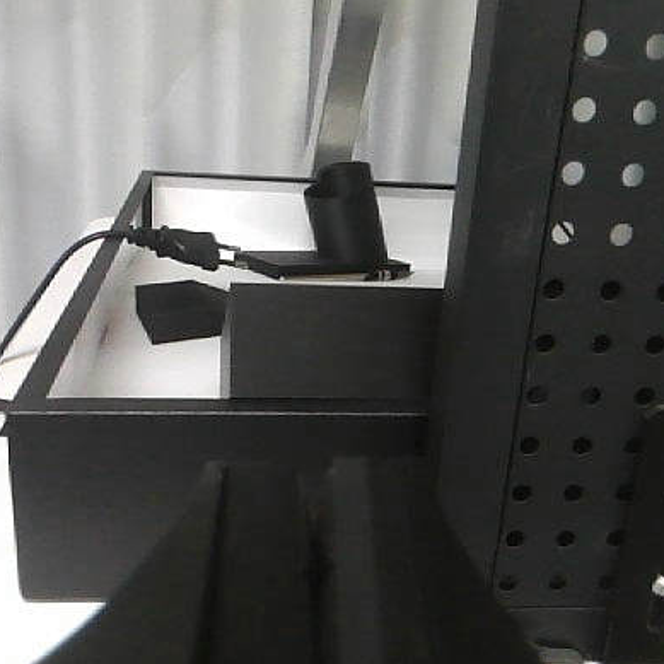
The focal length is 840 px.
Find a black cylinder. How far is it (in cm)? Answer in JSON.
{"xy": [342, 205], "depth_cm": 60.1}
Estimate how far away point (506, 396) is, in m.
0.237
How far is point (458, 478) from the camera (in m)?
0.245
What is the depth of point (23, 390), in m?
0.281
